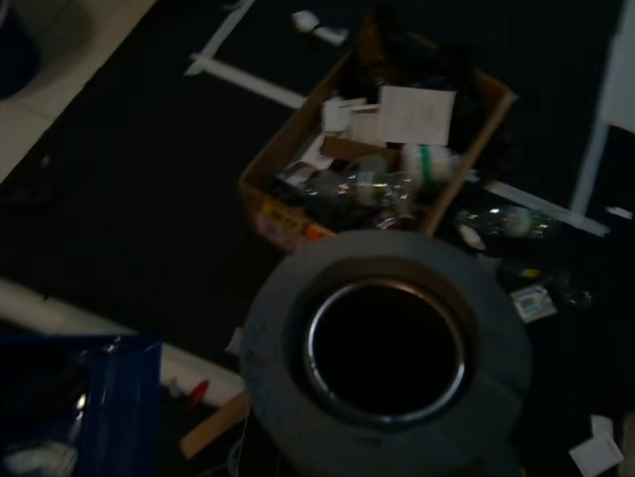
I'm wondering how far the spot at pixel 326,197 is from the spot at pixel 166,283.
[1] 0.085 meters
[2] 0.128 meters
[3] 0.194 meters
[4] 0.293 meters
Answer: 4
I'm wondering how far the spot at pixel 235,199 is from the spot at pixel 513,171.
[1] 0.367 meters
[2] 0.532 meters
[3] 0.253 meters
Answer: 2
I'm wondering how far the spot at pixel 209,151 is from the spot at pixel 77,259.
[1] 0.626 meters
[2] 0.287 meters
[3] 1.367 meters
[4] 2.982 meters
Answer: 2
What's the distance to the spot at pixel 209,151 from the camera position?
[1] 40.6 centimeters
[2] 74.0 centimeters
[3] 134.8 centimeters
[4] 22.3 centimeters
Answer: 2
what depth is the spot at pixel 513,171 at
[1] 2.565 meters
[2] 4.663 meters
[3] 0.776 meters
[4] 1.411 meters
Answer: 3
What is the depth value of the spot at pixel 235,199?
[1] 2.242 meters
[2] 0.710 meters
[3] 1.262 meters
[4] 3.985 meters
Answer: 2
